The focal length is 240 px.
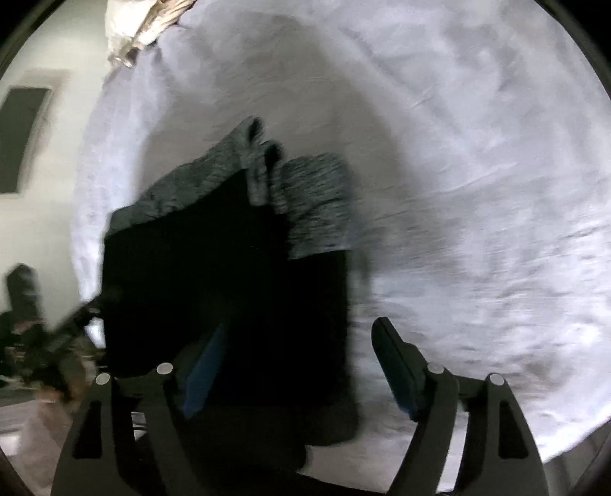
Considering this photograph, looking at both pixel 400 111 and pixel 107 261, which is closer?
pixel 400 111

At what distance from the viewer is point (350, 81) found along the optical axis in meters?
0.139

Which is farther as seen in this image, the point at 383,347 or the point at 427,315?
the point at 427,315

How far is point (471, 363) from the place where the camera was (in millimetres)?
101

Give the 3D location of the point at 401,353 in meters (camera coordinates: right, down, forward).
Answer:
(0.038, 0.036, 0.079)

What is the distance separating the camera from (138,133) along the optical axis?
0.273 metres

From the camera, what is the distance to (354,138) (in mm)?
143

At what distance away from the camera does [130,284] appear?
18.7 centimetres

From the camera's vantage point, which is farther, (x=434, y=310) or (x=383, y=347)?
(x=434, y=310)

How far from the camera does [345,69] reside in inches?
5.47

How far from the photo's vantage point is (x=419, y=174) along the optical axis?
12.5cm

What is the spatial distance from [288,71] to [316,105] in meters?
0.054

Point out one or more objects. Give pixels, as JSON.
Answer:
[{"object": "dark panel", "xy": [23, 137]}, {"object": "pants", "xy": [228, 275]}, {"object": "beige crumpled cloth", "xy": [141, 27]}]

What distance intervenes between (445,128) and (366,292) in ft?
0.399

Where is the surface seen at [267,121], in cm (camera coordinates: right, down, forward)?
(-2.9, -11.8, 17.4)

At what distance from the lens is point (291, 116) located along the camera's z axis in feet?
0.537

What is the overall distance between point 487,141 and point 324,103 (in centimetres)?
12.1

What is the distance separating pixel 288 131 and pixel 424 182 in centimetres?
10.9
